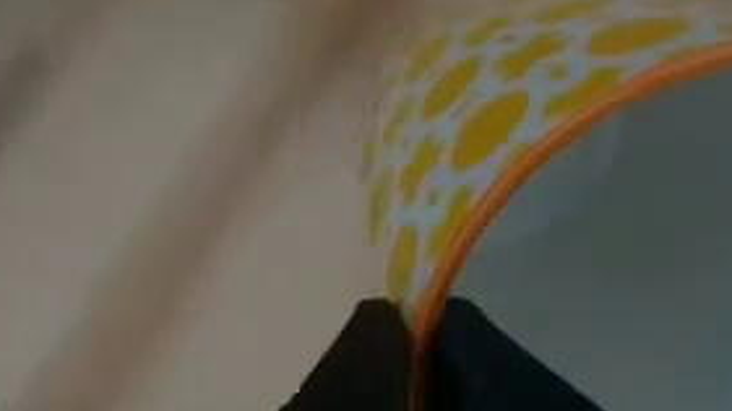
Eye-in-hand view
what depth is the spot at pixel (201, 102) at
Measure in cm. 24.0
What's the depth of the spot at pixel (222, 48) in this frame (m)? 0.235
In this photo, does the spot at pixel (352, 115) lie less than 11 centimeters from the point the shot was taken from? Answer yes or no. No
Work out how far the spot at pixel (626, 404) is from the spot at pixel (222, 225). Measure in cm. 14.3
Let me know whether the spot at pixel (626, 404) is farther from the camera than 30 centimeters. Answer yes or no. No
